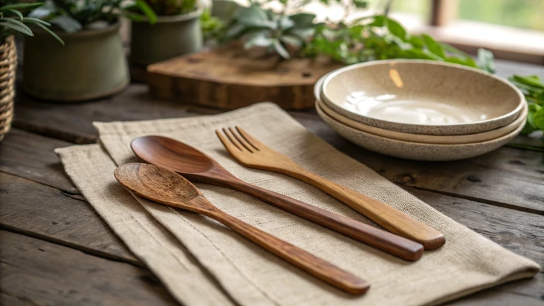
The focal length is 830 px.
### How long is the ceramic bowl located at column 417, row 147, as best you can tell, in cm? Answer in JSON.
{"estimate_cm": 15.2}

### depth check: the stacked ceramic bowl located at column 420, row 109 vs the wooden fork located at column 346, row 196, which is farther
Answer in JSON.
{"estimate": "stacked ceramic bowl"}

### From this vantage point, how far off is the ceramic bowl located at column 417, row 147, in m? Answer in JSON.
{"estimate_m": 0.632}

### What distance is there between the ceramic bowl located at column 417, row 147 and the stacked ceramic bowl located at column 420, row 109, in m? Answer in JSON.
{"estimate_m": 0.098}

